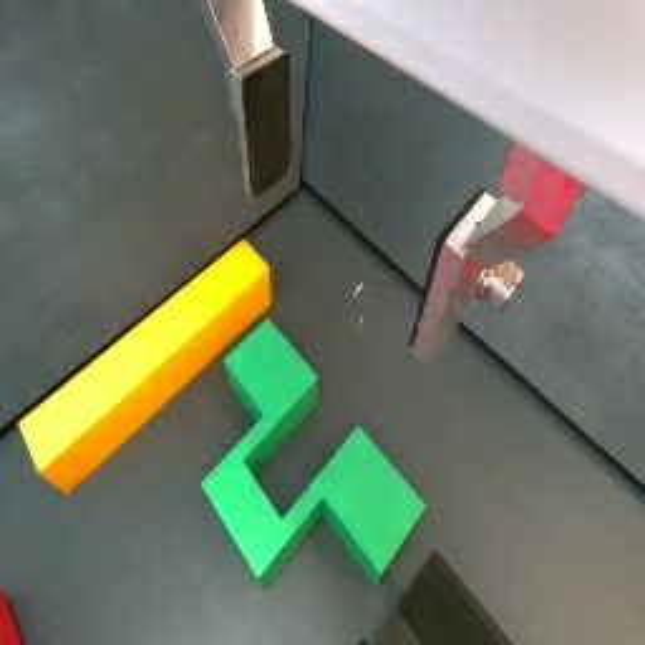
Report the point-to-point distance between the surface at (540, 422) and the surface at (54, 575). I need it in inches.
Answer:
14.5 inches
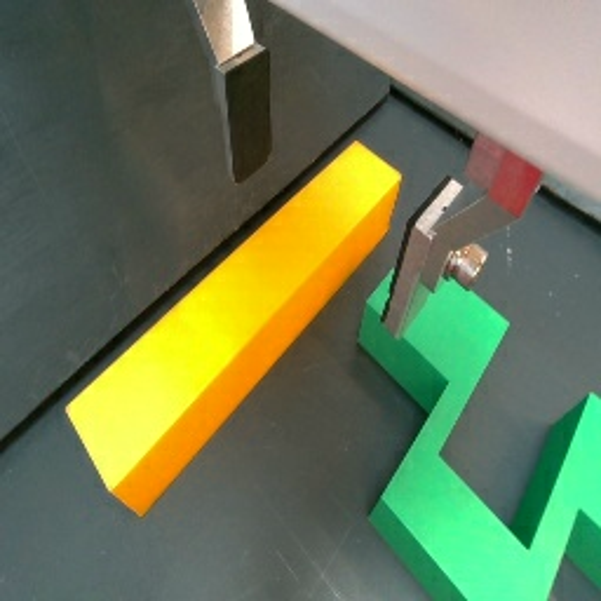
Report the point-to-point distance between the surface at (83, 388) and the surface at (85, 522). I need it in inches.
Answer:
2.1 inches
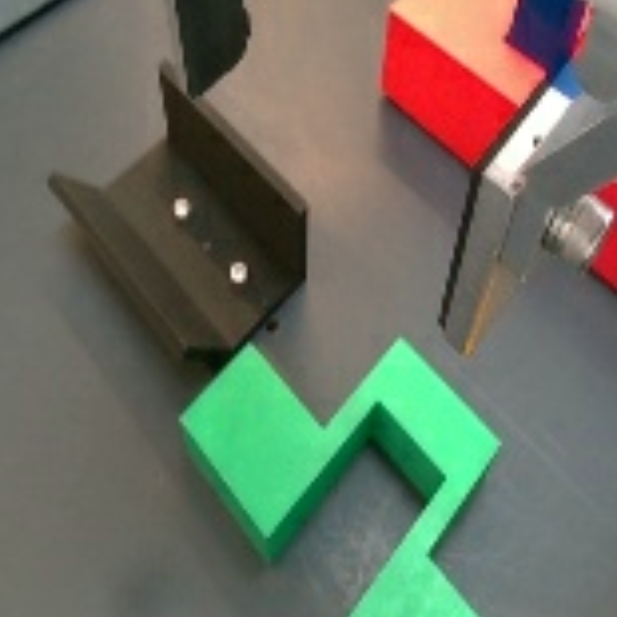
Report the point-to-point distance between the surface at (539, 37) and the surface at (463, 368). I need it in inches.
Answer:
5.8 inches
